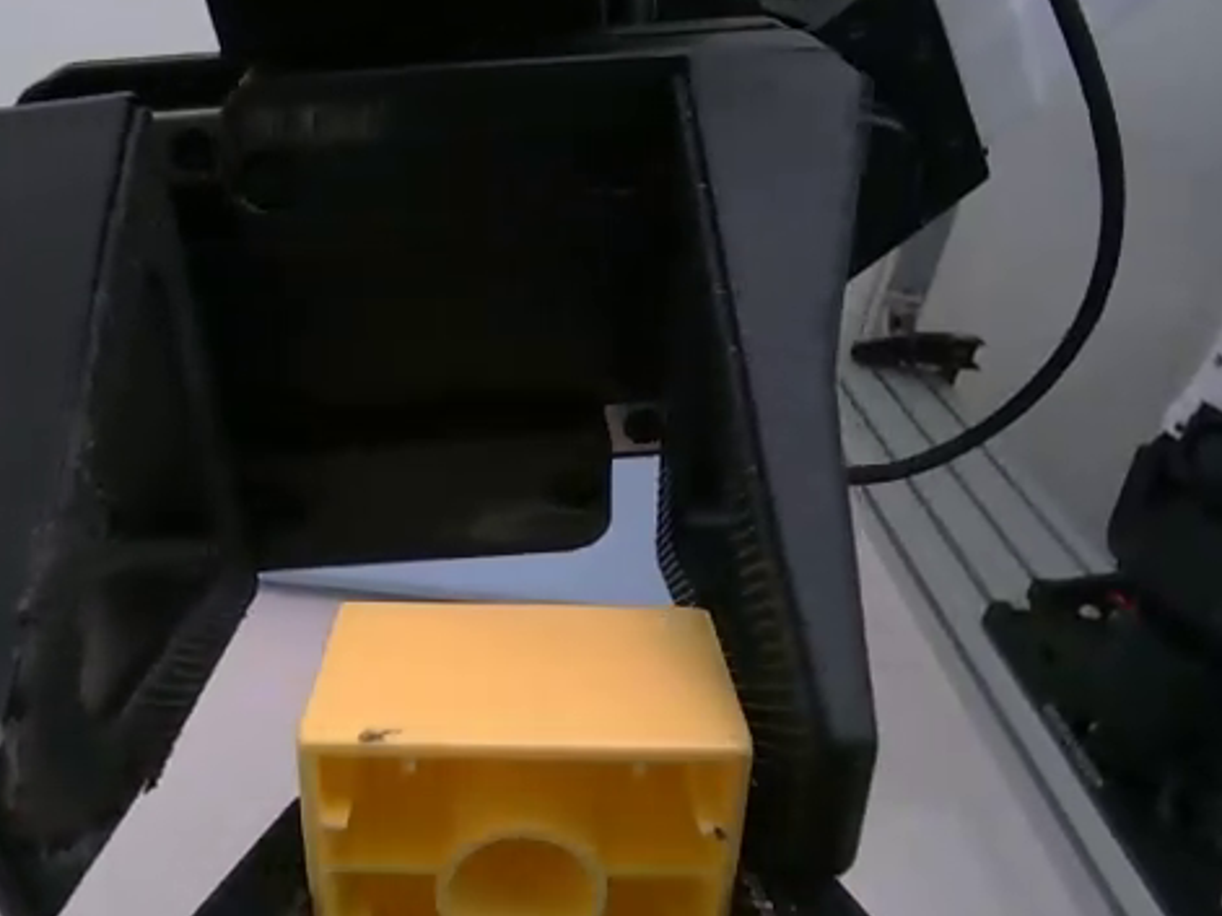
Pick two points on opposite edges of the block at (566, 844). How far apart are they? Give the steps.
Real size: about 3.1 cm
Opposite edges: (304, 844), (740, 844)
Size in the image = 740 - 304 = 436 px
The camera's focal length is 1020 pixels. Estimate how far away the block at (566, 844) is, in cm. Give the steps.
Distance = focal length * real size / size in the image = 1020 * 3.1 / 436 = 7.3 cm
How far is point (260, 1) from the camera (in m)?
0.130
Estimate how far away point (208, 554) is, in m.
0.121
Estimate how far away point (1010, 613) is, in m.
0.564
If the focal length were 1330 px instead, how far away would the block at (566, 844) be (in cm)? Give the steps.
Distance = focal length * real size / size in the image = 1330 * 3.1 / 436 = 9.5 cm
